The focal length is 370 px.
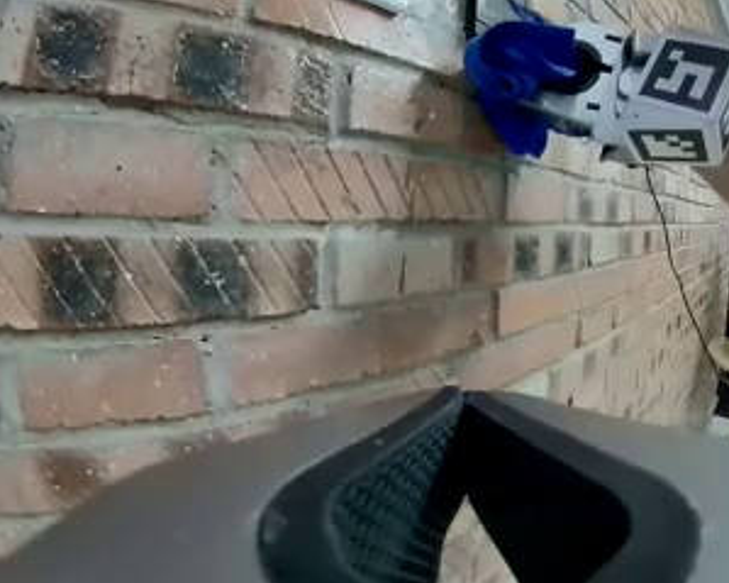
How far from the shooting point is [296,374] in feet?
0.87

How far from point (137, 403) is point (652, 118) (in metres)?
0.36

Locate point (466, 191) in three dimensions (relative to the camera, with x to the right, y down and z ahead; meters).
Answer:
(0.089, -0.088, 0.308)

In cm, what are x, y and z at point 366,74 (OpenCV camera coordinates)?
(-0.4, -15.4, 23.7)

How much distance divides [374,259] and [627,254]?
50.5 cm

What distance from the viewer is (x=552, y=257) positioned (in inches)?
15.68

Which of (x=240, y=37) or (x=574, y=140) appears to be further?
(x=574, y=140)

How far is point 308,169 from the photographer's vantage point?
236 millimetres

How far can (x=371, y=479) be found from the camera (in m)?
0.08

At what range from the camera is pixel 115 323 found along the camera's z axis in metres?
0.20

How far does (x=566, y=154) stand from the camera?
38.0 centimetres

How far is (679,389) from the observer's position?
0.97 meters

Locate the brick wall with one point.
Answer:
[35, 201]

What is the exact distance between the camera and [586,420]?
85mm

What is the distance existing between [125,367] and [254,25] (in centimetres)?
21.6

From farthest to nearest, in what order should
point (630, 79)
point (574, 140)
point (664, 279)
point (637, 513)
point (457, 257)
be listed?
1. point (664, 279)
2. point (574, 140)
3. point (457, 257)
4. point (630, 79)
5. point (637, 513)

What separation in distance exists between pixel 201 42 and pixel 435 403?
22.4 cm

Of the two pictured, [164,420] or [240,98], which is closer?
[240,98]
